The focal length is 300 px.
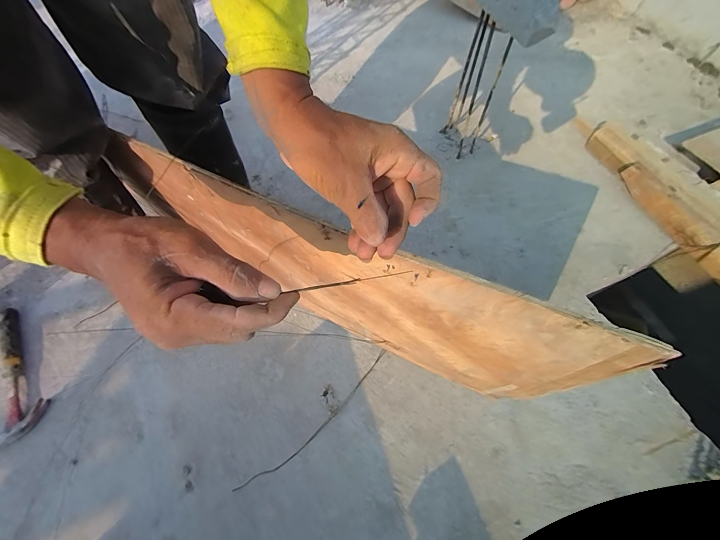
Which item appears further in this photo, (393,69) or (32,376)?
(393,69)

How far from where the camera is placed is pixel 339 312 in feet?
1.87

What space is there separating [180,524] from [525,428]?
0.63 m

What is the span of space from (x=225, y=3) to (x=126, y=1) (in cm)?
25.7

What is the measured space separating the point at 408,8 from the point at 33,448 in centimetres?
186.8

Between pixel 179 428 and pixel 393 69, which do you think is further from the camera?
pixel 393 69

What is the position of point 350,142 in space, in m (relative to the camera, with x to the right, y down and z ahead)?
(-0.006, -0.084, 0.201)

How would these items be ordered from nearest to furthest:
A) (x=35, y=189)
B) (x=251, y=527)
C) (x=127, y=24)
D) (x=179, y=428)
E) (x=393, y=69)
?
(x=35, y=189) → (x=127, y=24) → (x=251, y=527) → (x=179, y=428) → (x=393, y=69)

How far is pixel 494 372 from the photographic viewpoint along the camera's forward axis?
0.46 m

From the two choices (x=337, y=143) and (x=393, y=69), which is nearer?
(x=337, y=143)

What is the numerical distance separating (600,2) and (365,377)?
188.5 centimetres

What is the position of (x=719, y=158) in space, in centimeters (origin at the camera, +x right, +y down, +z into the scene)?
(90.3, -27.9, 76.3)

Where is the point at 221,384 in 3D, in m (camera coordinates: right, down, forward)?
(-0.278, 0.229, 0.609)

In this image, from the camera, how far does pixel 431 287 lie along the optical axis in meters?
0.33

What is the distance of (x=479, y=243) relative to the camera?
77.3cm

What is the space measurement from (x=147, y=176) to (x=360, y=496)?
0.63 m

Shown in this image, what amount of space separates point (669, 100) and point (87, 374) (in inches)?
72.56

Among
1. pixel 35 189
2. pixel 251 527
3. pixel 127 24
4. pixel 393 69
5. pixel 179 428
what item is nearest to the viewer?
pixel 35 189

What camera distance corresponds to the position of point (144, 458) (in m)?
0.56

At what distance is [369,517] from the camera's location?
51.9 centimetres

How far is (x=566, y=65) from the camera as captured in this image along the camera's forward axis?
1097mm

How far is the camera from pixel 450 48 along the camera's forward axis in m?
1.18

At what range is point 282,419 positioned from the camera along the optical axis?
1.923ft
